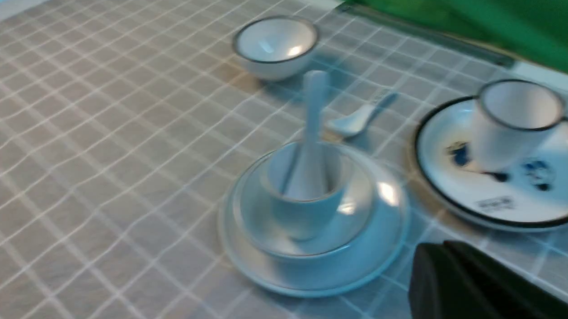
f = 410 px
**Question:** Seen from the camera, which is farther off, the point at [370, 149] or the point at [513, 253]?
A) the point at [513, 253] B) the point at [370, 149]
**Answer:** B

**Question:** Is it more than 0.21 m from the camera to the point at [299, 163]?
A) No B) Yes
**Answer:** B

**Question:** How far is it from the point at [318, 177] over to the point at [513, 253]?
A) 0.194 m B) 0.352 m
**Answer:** A

